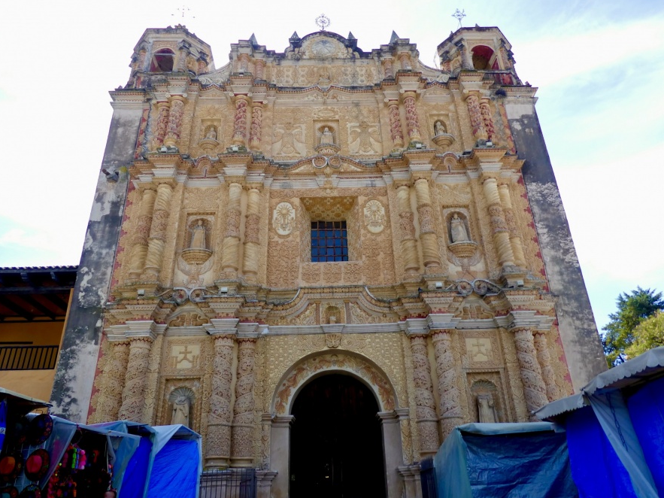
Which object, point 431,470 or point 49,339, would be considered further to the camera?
point 49,339

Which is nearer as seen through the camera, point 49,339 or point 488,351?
point 488,351

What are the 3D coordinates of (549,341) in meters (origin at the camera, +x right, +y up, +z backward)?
(5.24, -2.22, -11.38)

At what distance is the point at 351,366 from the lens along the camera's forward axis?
11.2 m

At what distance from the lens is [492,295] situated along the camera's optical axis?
11442 mm

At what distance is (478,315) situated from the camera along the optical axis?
11.5 m

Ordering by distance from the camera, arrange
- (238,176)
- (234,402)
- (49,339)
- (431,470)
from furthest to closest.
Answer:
(49,339), (238,176), (234,402), (431,470)

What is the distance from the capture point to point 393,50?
15.5 m

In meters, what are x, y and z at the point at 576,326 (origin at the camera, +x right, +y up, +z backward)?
(5.97, -1.88, -11.55)

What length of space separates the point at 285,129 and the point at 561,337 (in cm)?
955

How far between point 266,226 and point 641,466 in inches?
378

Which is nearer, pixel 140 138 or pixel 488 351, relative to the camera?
pixel 488 351

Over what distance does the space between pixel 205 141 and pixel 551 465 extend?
1164 cm

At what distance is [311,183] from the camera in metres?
13.4

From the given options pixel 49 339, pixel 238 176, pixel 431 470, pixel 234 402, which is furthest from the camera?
pixel 49 339

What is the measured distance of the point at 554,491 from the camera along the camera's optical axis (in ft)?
22.9

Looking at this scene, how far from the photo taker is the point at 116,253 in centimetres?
1233

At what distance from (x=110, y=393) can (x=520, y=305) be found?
9537 millimetres

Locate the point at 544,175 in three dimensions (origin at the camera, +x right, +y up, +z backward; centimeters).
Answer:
(616, 213, -1373)

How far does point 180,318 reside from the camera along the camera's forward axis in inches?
450

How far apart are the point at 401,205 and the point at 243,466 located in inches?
293

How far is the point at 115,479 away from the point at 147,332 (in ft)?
14.8

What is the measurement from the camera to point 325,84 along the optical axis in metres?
15.1
